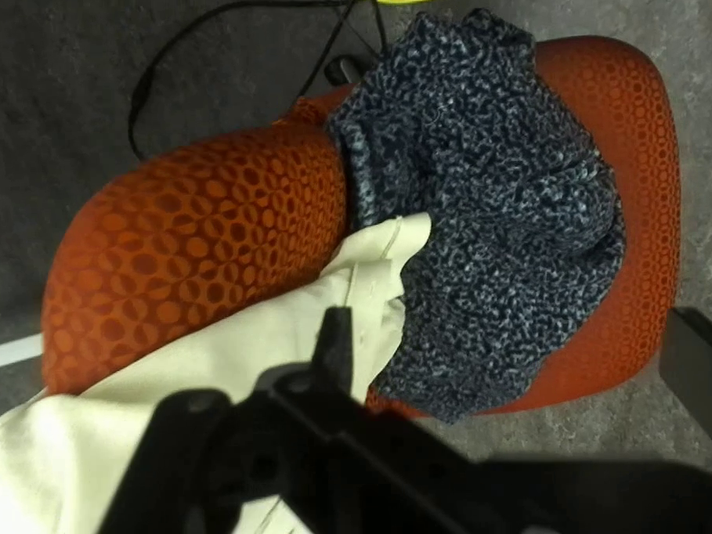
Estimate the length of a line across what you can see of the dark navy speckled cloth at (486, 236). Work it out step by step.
Real size ≈ 45.3 cm
Opposite edges: (446, 23), (517, 398)
Size in pixels = sqrt((517 - 446)^2 + (398 - 23)^2) = 382 px
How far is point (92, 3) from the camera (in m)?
1.152
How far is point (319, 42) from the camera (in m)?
1.160
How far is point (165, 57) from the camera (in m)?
1.180
